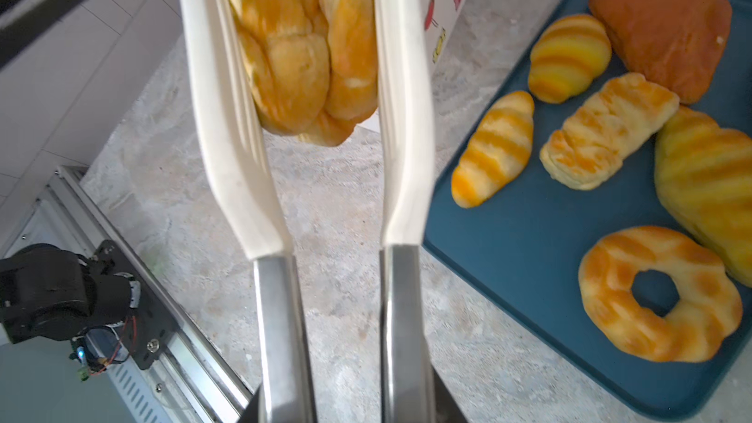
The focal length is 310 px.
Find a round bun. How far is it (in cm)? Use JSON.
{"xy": [683, 336], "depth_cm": 25.2}
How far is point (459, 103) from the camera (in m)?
0.38
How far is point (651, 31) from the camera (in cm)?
29.6
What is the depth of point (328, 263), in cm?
38.6
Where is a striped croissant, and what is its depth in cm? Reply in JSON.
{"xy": [495, 158], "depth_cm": 31.7}
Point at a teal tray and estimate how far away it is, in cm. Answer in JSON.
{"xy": [516, 243], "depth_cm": 32.6}
